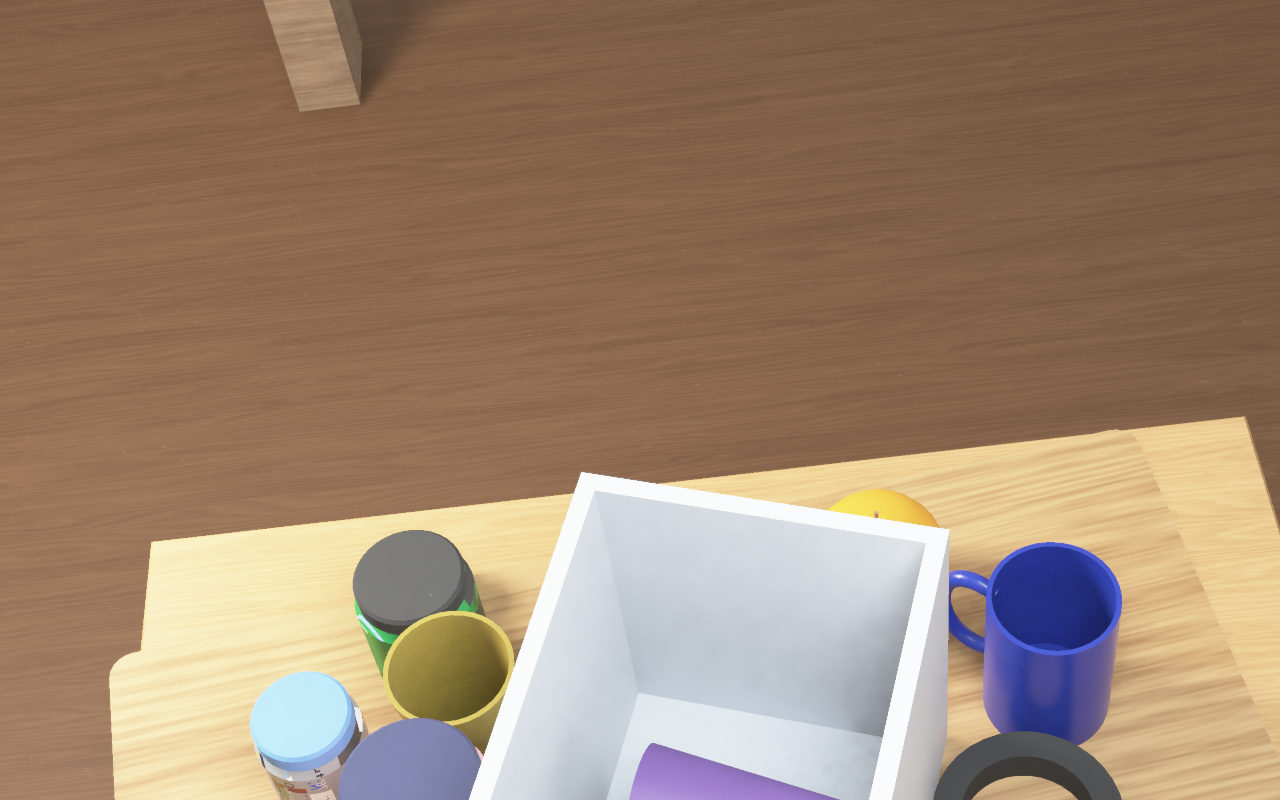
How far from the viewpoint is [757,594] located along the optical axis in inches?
46.08

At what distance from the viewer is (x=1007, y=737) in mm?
1230

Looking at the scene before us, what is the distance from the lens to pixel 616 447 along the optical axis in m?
2.45

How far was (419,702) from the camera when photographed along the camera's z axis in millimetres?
1250

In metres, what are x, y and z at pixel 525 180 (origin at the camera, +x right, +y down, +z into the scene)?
(-0.149, -0.285, 2.729)

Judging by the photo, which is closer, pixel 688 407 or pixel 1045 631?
pixel 1045 631

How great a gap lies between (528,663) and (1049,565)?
0.33 metres

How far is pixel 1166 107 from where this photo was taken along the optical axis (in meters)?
2.68

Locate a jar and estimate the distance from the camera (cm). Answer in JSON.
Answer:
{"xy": [306, 734], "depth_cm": 120.0}

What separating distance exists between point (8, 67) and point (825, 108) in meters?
1.16

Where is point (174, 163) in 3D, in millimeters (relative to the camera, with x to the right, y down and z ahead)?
(-624, -317, 2820)

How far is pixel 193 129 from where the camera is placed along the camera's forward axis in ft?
9.37

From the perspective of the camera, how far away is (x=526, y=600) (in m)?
1.35

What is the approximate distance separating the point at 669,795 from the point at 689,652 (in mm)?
155

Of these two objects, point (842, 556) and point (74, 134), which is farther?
point (74, 134)

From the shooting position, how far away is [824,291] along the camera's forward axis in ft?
8.39

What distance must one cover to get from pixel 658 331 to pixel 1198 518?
1.27 m

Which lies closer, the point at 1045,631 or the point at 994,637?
the point at 994,637
